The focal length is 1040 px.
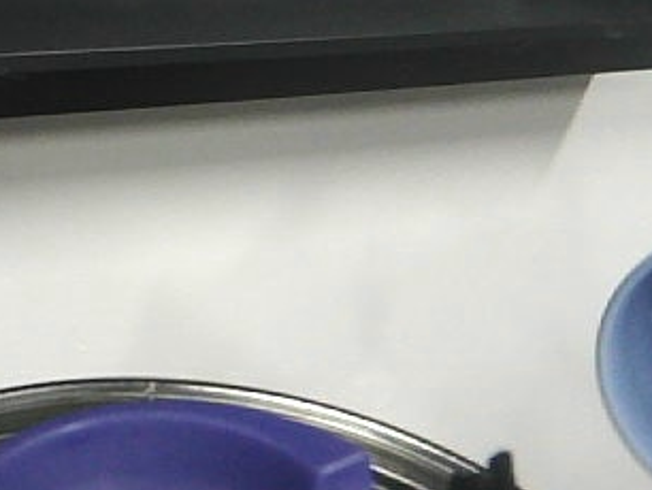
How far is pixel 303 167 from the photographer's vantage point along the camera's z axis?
47.1 centimetres

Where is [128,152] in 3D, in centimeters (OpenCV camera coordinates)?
(-8.1, -3.9, 42.6)

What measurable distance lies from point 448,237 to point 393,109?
0.076 metres

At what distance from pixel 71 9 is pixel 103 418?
0.874 feet

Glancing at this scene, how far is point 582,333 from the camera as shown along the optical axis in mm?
594

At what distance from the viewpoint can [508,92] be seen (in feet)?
1.687

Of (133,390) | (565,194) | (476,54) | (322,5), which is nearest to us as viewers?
(133,390)

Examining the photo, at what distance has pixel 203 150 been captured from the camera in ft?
1.455

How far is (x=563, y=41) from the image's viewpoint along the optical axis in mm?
435

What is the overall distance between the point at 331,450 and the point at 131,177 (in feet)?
1.117

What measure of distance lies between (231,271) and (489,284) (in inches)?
5.81

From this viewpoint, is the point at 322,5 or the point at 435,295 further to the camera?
the point at 435,295

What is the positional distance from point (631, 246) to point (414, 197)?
0.486ft

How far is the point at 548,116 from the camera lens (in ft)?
1.743

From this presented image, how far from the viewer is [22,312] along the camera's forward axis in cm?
42.4

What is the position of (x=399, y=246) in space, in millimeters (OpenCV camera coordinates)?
(35, 0, 512)

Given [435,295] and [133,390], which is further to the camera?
[435,295]

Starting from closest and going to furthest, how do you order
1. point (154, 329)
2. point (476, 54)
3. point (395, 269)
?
point (476, 54) → point (154, 329) → point (395, 269)

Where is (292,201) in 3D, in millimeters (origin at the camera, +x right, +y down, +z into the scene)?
(-15, -20, 474)

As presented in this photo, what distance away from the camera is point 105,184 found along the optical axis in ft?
1.395

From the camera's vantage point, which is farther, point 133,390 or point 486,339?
point 486,339

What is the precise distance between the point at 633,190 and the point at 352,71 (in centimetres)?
24.0

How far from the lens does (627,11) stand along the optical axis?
456 millimetres
